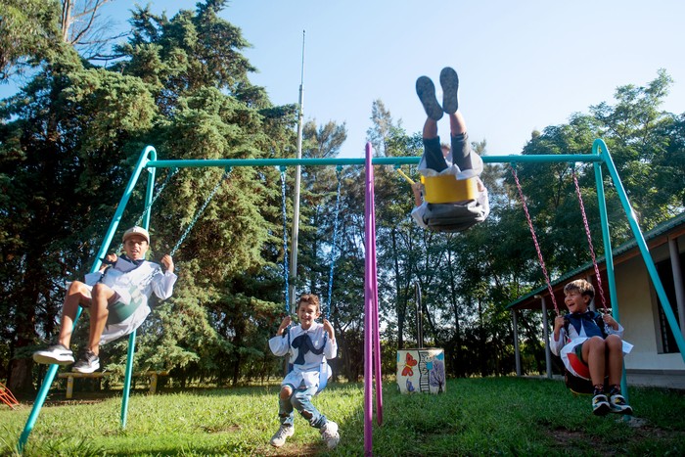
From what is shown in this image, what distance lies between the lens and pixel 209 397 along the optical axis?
988 centimetres

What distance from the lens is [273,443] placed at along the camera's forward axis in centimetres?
395

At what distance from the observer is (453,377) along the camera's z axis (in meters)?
19.2

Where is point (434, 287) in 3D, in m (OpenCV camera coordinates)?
(3.44, 2.19, 19.31)

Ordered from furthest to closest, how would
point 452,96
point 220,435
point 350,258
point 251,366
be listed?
point 350,258 → point 251,366 → point 220,435 → point 452,96

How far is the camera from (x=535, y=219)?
16.7 m

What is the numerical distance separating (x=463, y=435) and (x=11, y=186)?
1248 cm

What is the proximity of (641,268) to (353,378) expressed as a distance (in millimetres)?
10117

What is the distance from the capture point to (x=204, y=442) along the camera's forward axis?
4145 millimetres

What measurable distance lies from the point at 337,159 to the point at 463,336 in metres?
16.4

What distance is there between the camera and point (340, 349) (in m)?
18.7

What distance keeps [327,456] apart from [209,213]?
34.5ft

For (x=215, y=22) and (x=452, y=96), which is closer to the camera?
(x=452, y=96)

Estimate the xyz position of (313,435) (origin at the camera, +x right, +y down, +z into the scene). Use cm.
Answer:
(-25, 177, 442)

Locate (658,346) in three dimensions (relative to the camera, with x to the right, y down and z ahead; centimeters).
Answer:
(674, 253, 1108)

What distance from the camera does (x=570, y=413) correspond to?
5301 mm

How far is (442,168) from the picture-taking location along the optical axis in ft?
13.0

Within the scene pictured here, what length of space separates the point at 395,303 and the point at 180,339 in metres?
9.39

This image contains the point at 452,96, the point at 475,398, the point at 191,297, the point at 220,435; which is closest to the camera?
the point at 452,96

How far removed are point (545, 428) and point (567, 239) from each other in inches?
437

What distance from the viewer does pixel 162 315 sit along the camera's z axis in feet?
39.4

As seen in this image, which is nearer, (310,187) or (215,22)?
(215,22)

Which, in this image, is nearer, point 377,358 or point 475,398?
point 377,358
